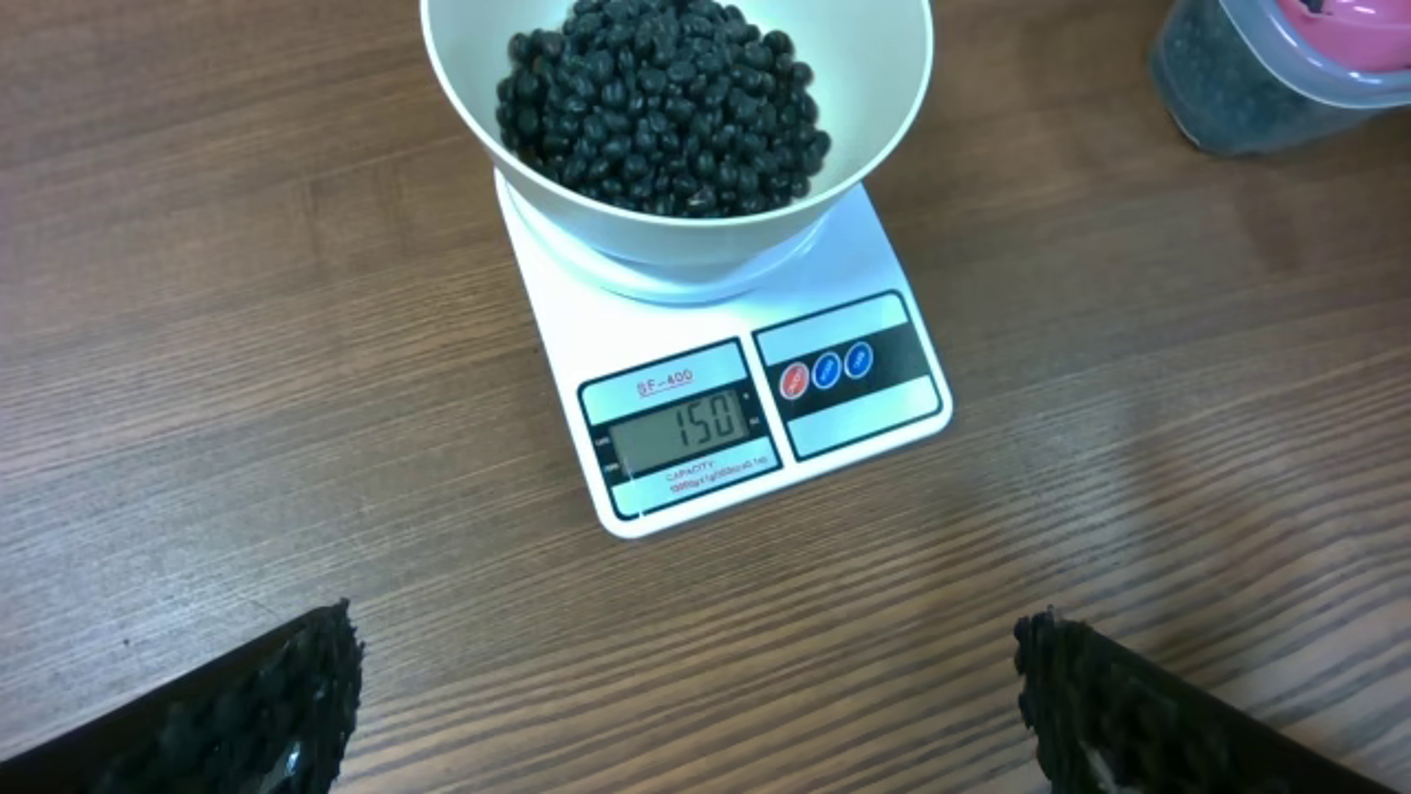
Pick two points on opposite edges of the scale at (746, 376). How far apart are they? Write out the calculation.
Actual span ≈ 15.1 cm
Edges: (551, 361), (892, 247)
Span in the image = √((892 - 551)² + (361 - 247)²) = 360 px
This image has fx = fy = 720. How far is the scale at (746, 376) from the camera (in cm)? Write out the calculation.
Distance = focal length × actual span / span in the image = 720 × 15.1 / 360 = 30.2 cm
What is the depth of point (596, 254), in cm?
27.1
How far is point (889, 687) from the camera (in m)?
0.278
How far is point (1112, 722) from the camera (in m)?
0.080
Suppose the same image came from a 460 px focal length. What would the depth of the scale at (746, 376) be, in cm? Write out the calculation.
Distance = focal length × actual span / span in the image = 460 × 15.1 / 360 = 19.3 cm
